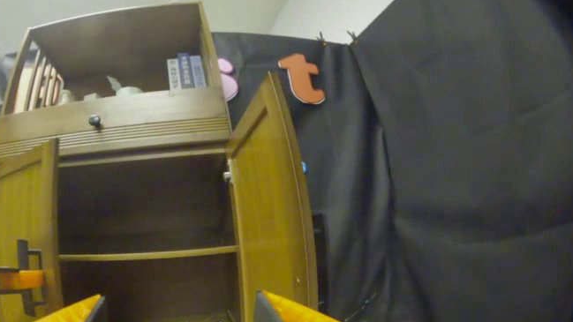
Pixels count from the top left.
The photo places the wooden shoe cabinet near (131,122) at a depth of 21.2 inches.
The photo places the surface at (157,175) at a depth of 25.8 inches.
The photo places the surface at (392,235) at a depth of 46.0 inches.
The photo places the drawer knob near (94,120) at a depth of 19.4 inches.
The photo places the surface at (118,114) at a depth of 21.1 inches.
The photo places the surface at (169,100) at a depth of 23.3 inches.
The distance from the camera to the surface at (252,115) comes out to 15.5 inches.
